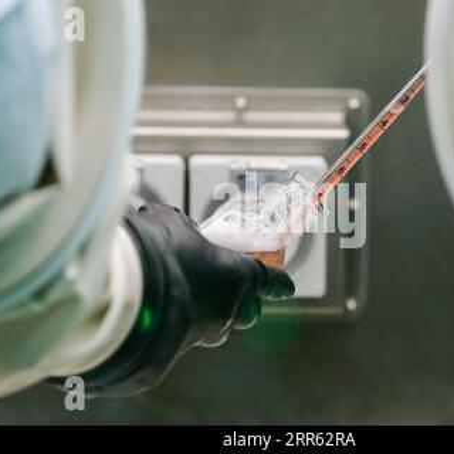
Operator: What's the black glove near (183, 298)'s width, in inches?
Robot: It measures about 4.6 in.
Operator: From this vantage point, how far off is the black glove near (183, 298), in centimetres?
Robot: Roughly 102.4 cm.
